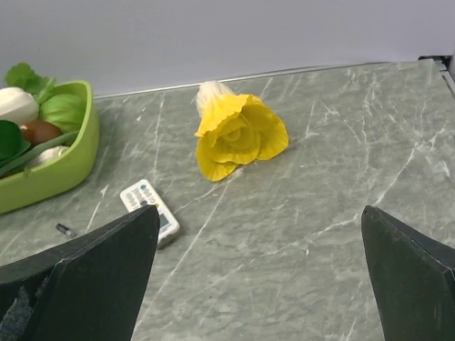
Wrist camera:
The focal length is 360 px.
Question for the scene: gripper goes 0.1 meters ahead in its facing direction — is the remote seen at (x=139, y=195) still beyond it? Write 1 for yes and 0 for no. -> 1
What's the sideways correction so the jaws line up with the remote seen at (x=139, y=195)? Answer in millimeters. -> 197 millimeters left.
